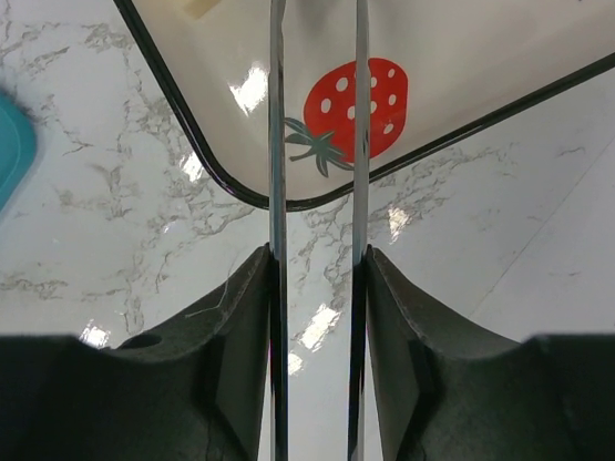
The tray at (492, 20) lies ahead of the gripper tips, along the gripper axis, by 10.3 cm.
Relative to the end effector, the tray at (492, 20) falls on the right.
